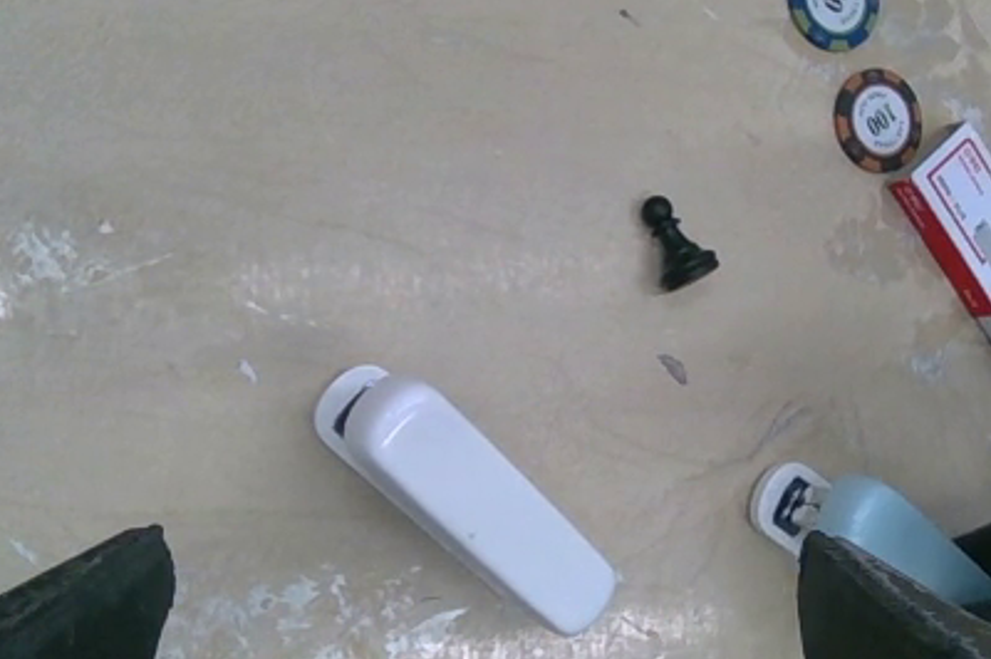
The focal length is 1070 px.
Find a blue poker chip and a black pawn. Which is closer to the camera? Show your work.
Blue poker chip: at (836, 1), depth: about 40.0 cm
Black pawn: at (689, 261), depth: about 36.2 cm
Comparison: 36.2 < 40.0
Closer: black pawn
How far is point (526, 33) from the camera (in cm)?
35.9
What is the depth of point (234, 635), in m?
0.326
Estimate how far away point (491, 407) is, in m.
0.355
